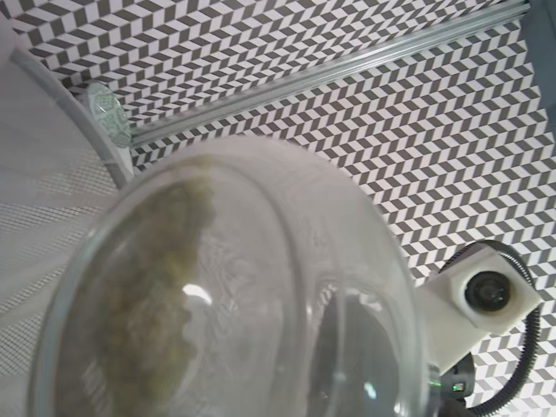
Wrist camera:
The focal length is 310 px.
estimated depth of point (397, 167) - 72.3 cm
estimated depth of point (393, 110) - 73.9 cm
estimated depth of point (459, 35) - 73.2 cm
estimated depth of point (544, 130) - 69.7 cm
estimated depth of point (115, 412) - 7.0 cm
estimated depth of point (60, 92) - 17.5 cm
